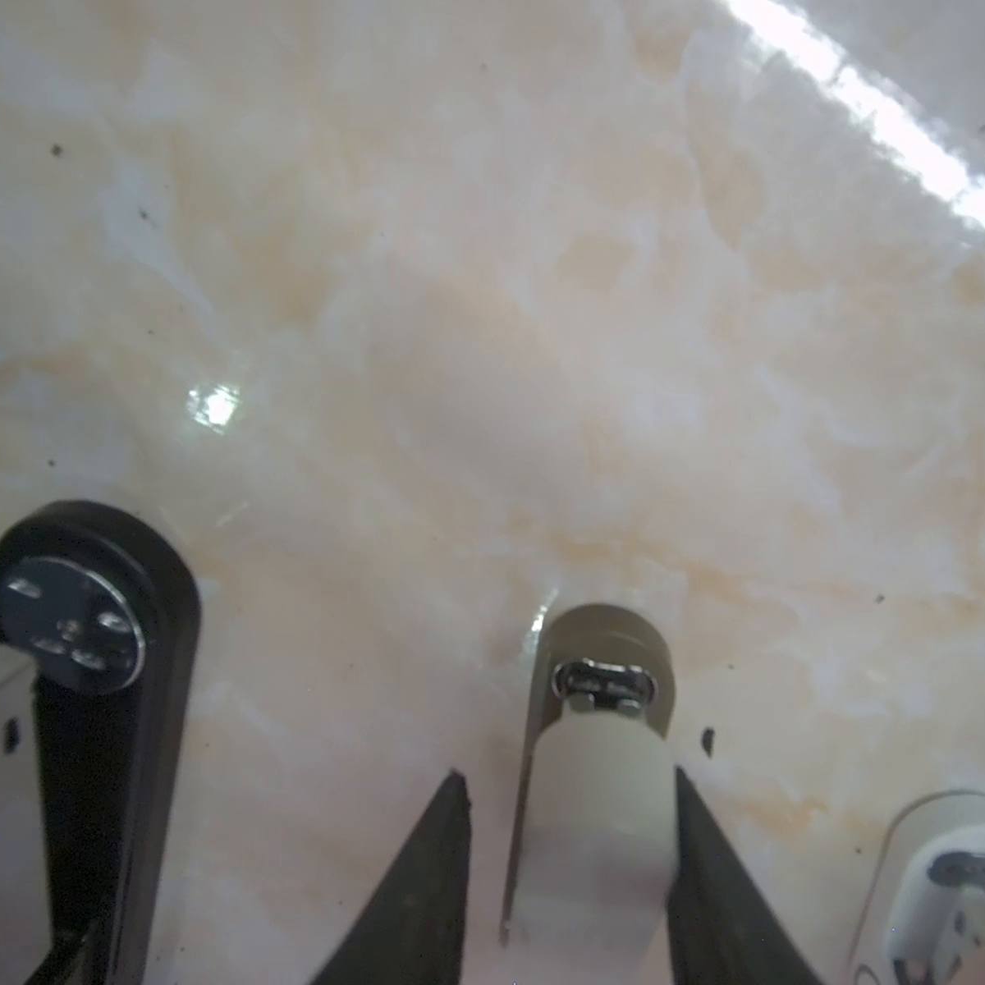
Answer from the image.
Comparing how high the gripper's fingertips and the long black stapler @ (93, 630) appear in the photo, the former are lower.
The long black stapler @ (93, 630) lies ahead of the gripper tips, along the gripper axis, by 2.3 centimeters.
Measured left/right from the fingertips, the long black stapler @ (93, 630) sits 8.9 centimeters left.
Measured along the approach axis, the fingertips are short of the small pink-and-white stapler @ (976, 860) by 0.5 centimeters.
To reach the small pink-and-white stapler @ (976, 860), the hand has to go right.
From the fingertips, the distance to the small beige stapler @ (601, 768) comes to 2.5 centimeters.
